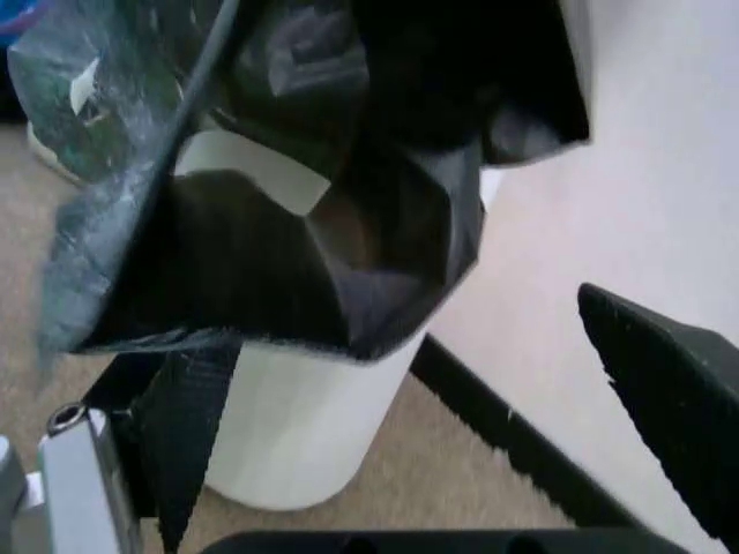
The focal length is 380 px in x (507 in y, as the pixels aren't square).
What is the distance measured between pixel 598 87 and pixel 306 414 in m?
0.401

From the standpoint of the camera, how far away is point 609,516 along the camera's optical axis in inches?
17.01

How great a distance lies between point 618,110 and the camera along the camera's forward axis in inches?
15.76

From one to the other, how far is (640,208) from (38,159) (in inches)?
29.18

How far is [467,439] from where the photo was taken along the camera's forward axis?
0.429 meters

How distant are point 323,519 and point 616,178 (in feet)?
1.308

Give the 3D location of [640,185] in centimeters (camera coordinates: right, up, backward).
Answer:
(29.5, 7.6, -40.0)

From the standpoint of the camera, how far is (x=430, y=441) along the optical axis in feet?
1.331

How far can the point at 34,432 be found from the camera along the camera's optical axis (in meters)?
0.253

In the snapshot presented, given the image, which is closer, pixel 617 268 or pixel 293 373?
pixel 293 373

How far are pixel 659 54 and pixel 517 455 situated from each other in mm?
358

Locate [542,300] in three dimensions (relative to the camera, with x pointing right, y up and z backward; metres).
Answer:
(0.216, -0.020, -0.459)

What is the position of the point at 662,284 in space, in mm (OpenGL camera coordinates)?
(320, -4, -401)

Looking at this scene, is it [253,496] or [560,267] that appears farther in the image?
[560,267]

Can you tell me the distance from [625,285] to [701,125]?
13.7 cm

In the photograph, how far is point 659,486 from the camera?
1.393ft

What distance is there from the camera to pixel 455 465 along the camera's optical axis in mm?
393

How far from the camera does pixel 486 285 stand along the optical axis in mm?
488

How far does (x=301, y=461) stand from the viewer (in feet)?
0.883

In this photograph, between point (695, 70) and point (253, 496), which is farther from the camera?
point (695, 70)

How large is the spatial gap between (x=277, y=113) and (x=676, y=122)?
41.1 cm
